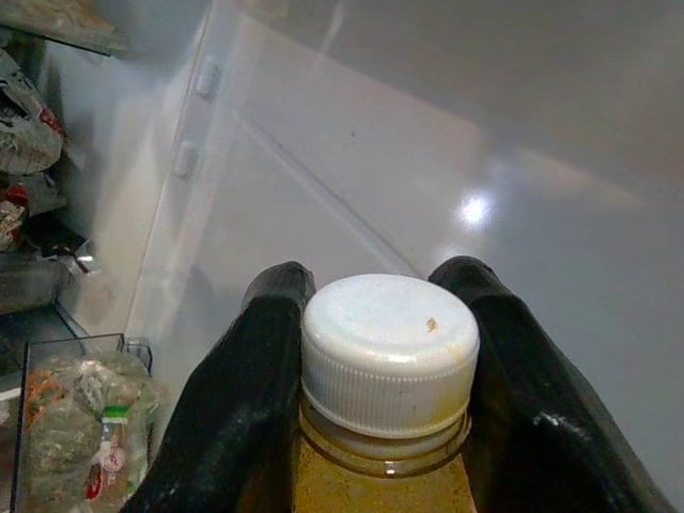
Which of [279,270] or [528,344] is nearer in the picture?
[528,344]

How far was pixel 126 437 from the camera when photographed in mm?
424

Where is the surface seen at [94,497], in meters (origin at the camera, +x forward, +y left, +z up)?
(0.399, 0.225, -0.226)

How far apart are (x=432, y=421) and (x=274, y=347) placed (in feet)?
0.082

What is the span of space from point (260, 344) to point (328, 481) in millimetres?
25

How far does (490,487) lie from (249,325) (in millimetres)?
42

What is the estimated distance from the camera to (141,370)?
1.597 ft

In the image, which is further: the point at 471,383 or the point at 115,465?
the point at 115,465

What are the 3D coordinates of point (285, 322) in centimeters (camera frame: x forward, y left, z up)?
(6.8, 0.8, -1.1)

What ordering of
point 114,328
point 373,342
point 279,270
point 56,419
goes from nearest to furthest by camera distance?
point 373,342 → point 279,270 → point 56,419 → point 114,328

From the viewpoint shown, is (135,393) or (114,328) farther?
(114,328)

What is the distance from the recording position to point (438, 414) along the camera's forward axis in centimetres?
6.2

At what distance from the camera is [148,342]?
1.635 feet

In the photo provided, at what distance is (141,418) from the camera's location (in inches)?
17.22

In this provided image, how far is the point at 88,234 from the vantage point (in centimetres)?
59.4

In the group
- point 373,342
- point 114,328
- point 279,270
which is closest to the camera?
point 373,342

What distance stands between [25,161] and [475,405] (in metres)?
0.634

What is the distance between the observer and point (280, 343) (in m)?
0.063

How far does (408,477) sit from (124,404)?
454mm

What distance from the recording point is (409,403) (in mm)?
60

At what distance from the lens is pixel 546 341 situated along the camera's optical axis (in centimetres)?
6.4

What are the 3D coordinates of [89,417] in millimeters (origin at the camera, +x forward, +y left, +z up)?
(422, 244, -161)

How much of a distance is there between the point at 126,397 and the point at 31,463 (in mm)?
90
